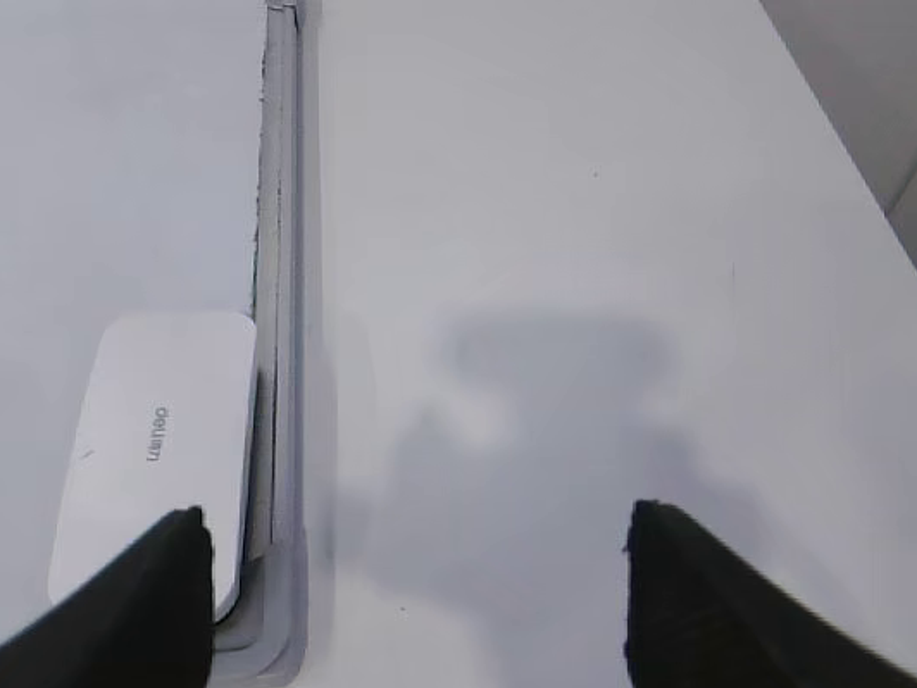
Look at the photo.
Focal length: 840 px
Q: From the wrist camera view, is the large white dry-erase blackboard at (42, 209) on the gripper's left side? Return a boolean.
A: true
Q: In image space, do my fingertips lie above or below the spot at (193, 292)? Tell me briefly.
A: In the shot, the fingertips are below the spot at (193, 292).
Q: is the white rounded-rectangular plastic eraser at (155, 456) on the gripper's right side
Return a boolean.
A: false
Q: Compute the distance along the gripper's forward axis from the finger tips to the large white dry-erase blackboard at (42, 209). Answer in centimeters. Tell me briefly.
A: Around 32.2cm to go.
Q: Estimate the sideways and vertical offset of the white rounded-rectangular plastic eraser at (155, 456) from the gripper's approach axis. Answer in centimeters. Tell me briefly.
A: The gripper should go 8.7cm to the left and 6.9cm down.
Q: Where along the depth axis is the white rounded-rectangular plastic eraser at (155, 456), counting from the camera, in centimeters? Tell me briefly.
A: 28.9cm or so.
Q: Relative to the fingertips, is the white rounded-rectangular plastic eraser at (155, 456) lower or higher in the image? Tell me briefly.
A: The white rounded-rectangular plastic eraser at (155, 456) is higher in the image.
